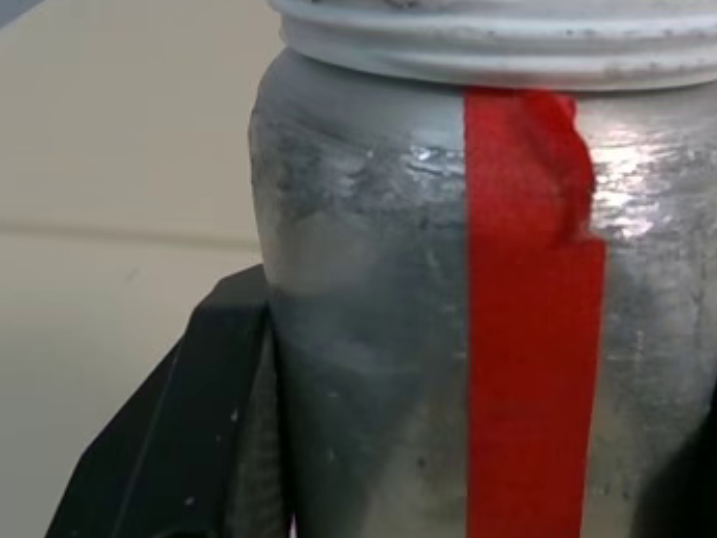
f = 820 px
What's the depth to the spot at (589,40) (cm)? 5.6 centimetres
Work out how far the spot at (219,391) is from the spot at (589,40). (in cm) 4.0 centimetres
Check: the spot at (472,406) nearer than 3.6 centimetres to camera? True or false? false
